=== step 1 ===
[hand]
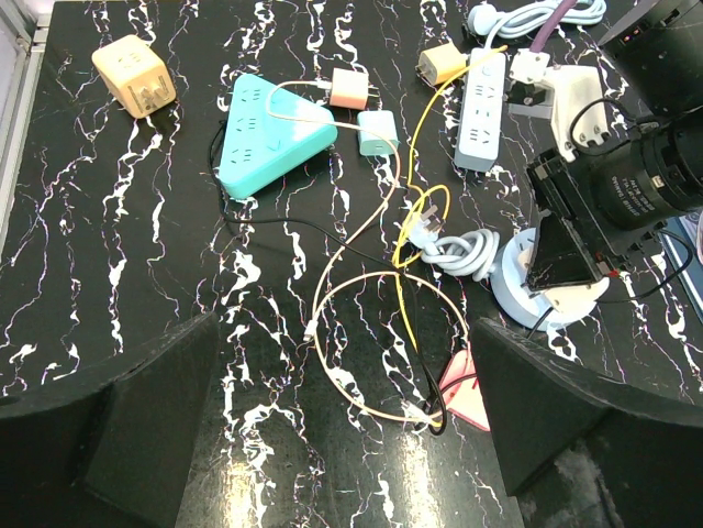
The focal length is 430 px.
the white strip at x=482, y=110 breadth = 0.045 m
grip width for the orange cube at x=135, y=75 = 0.067 m
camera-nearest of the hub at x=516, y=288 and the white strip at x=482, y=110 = the hub
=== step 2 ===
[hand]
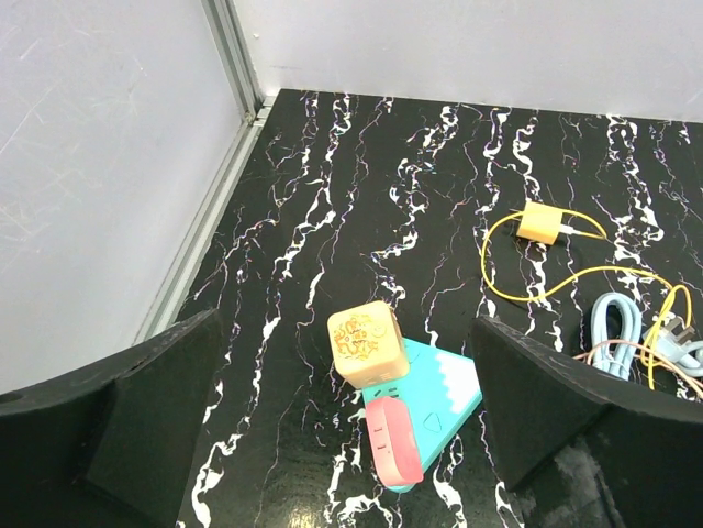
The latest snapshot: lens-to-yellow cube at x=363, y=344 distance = 0.359 m
